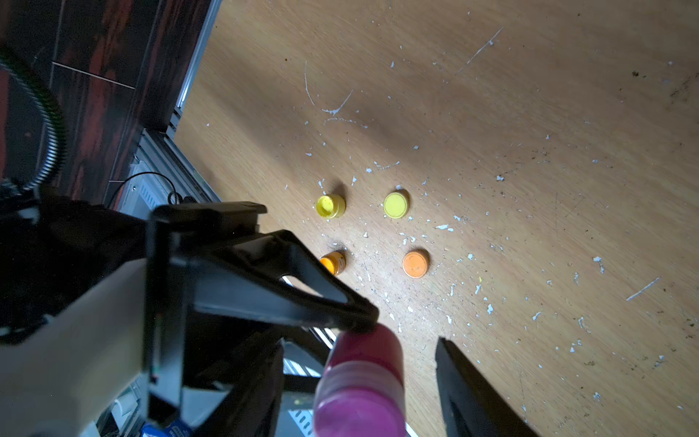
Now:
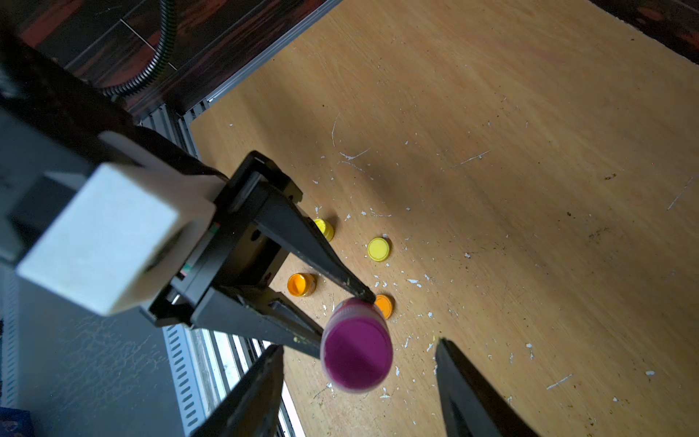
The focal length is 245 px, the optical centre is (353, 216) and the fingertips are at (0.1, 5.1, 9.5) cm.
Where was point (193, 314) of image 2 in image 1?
[181, 413]
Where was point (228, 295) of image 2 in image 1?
[203, 386]
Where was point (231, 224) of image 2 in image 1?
[171, 313]
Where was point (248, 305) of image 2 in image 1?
[228, 390]
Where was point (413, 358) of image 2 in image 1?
[462, 303]
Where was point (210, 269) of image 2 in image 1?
[174, 366]
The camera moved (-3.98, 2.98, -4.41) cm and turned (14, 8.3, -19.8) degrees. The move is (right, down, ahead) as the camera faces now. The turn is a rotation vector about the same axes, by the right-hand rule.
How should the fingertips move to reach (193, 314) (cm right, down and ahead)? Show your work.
Match in image 1: (181, 413)
Lens distortion: small
With the camera's turn undone = (181, 413) rotated by (-14, -8.3, 19.8) degrees = (-39, 467)
Shift in x = -39 - 193 = -232 px
Pixels from centre = -39 - 353 = -392 px
Depth = (focal length × move right - pixels from centre × move ahead) / shift = (245 × (-3.98) - (-392) × (-4.41)) / (-232) = (-975.1 - 1728.72) / (-232) = -2703.82 / (-232) = 11.7 cm
Right of the camera ≈ -7.7 cm
Down from the camera ≈ 4.3 cm
From the fingertips = (right, down, depth) - fingertips = (-7.7, 4.3, 11.7) - (0.1, 5.1, 9.5) = (-7.8, -0.8, 2.2) cm
Is that point where the fingertips would close? no
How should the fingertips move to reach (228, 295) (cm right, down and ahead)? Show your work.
Match in image 1: (203, 386)
Lens distortion: small
With the camera's turn undone = (203, 386) rotated by (-14, -8.3, 19.8) degrees = (22, 430)
Shift in x = 22 - 228 = -206 px
Pixels from centre = 22 - 353 = -331 px
Depth = (focal length × move right - pixels from centre × move ahead) / shift = (245 × (-3.98) - (-331) × (-4.41)) / (-206) = (-975.1 - 1459.71) / (-206) = -2434.81 / (-206) = 11.8 cm
Right of the camera ≈ -6.1 cm
Down from the camera ≈ 3.6 cm
From the fingertips = (right, down, depth) - fingertips = (-6.1, 3.6, 11.8) - (0.1, 5.1, 9.5) = (-6.2, -1.5, 2.3) cm
Is that point where the fingertips would close? no
